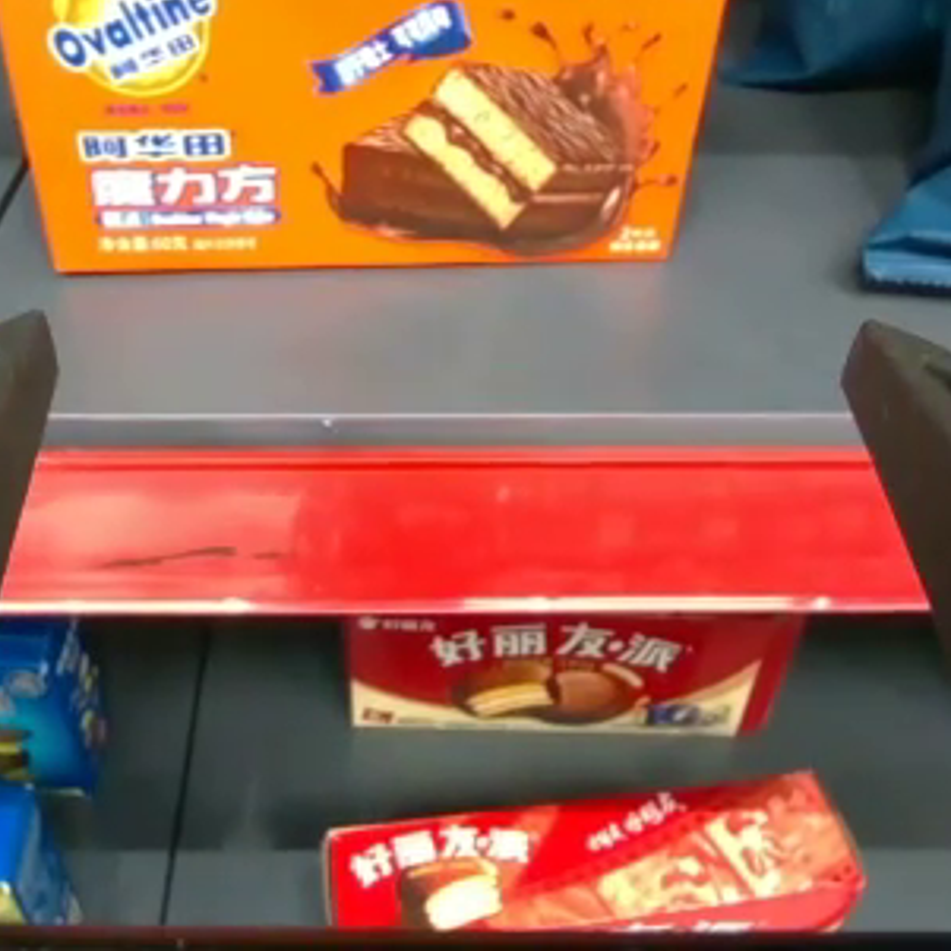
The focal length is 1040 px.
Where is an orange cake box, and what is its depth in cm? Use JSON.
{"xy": [358, 55], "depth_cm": 29.7}
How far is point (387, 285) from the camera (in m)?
0.33
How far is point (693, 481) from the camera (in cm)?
27.6
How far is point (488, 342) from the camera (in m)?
0.31
